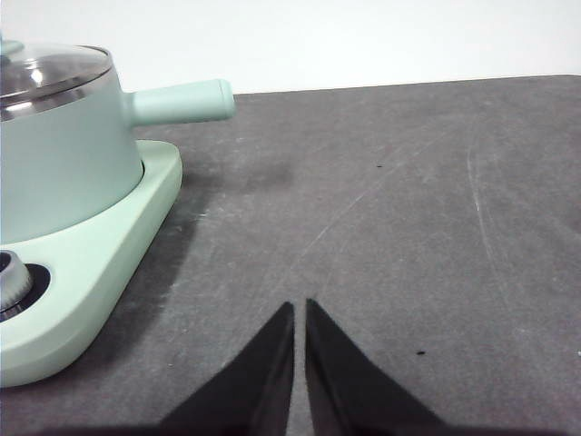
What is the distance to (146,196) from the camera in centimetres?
31.4

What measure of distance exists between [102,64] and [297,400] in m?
0.26

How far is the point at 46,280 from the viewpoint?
23.7cm

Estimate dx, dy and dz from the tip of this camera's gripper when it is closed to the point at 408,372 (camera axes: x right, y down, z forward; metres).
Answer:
(0.063, 0.060, 0.112)

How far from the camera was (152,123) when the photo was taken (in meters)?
0.32

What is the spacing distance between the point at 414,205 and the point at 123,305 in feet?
0.84

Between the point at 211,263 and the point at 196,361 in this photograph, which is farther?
the point at 211,263

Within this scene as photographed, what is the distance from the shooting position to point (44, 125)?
24.9cm

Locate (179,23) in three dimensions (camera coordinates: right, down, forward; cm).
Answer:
(-18.7, -30.6, 64.9)

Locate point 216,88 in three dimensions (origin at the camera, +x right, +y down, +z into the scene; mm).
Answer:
(-63, -99, 316)

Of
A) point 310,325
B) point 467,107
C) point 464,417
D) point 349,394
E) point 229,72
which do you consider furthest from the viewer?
point 229,72

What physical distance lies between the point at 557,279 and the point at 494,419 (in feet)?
0.42

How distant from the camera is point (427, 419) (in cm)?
6.8

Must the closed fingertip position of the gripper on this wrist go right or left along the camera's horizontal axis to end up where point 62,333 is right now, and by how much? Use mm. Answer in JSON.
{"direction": "left", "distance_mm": 124}

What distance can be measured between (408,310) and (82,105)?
0.825ft

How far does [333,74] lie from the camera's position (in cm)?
67.8

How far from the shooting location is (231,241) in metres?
0.35

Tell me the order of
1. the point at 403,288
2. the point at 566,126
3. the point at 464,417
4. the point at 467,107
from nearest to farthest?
the point at 464,417, the point at 403,288, the point at 566,126, the point at 467,107

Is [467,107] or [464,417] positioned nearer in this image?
[464,417]

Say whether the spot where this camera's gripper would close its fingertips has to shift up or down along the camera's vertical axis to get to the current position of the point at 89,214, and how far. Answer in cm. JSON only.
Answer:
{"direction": "up", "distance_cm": 3.1}

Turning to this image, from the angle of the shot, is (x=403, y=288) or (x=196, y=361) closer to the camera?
(x=196, y=361)

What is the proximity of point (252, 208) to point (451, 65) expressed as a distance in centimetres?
45.8

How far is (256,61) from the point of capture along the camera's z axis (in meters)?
0.67

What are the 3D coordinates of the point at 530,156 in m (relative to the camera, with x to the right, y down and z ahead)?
(0.251, -0.065, 0.443)

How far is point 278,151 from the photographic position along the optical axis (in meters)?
0.50

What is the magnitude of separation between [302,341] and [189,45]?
57.1cm

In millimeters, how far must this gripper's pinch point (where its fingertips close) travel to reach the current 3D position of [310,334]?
22
